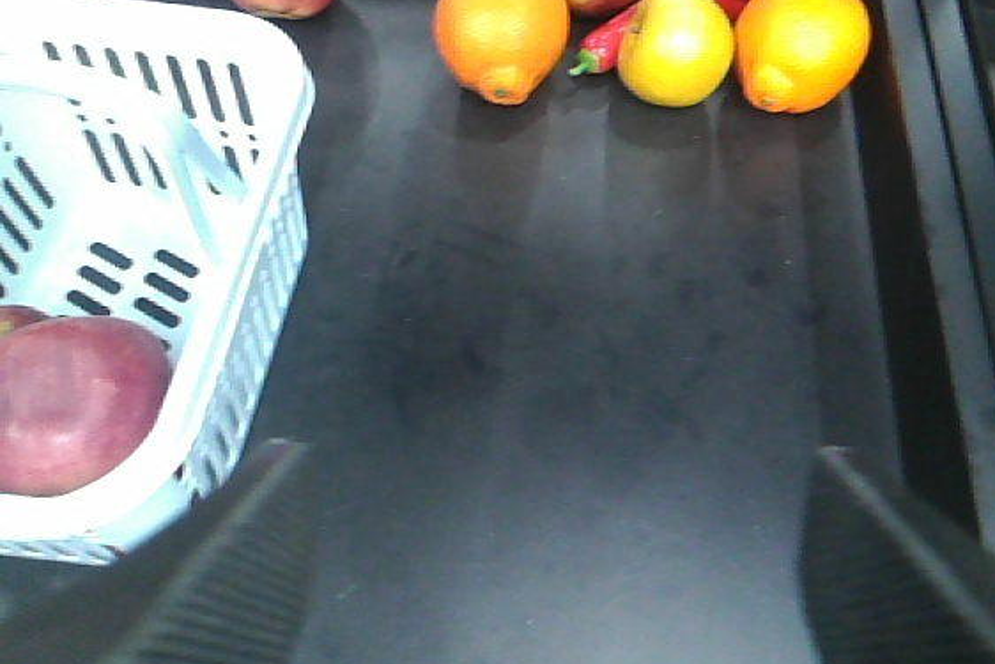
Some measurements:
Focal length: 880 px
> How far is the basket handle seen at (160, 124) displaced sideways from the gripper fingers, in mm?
Left by 152 mm
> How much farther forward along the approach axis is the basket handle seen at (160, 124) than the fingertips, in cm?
23.2 cm
